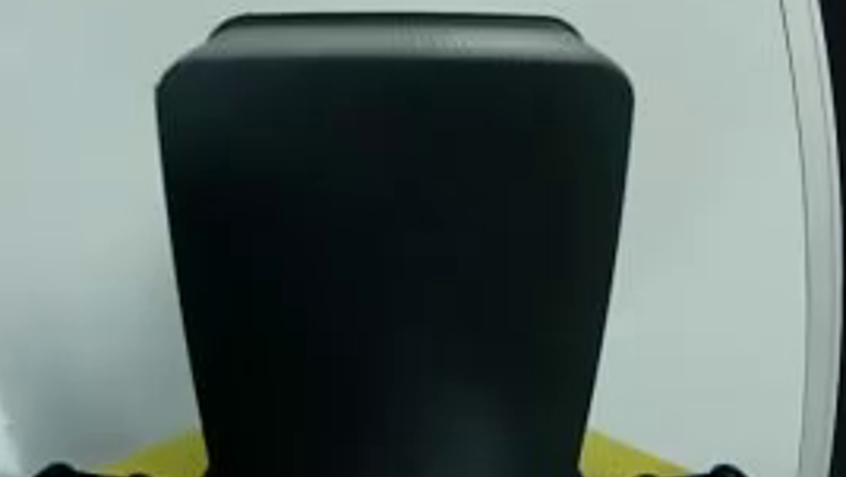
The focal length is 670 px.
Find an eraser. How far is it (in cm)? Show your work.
Pixel: (396, 342)
Edges: (187, 350), (601, 350)
Size in the image = 601 − 187 = 414 px
True size ≈ 5.1 cm
Distance = focal length × true size / size in the image = 670 × 5.1 / 414 = 8.3 cm
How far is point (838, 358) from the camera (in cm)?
19.6
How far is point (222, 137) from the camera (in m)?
0.068
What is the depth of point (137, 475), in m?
0.088
